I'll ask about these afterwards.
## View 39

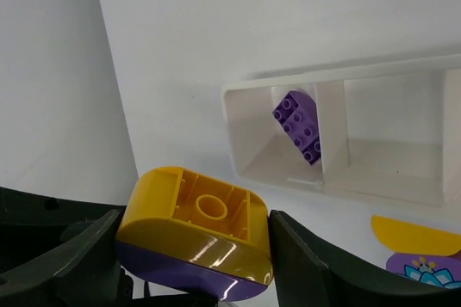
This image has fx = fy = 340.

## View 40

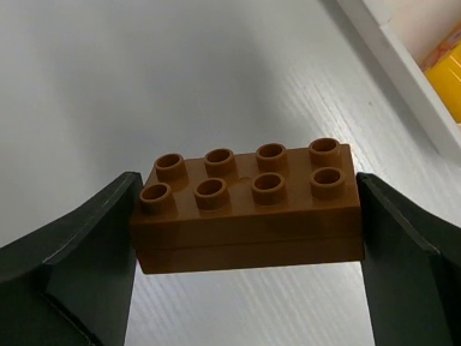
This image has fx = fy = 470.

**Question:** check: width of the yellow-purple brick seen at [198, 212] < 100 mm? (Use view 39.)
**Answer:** yes

